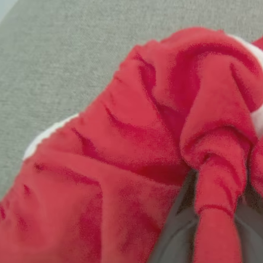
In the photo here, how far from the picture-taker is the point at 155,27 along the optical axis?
0.174 metres

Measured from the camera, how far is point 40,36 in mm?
196

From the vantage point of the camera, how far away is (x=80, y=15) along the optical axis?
197 mm

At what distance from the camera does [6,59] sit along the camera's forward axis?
19.3 centimetres

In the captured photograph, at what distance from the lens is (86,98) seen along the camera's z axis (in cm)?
15.9

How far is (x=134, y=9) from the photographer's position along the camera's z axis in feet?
0.618

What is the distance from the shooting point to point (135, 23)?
0.180m

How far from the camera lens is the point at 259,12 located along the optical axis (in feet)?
0.534

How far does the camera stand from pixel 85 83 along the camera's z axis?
16.5 centimetres
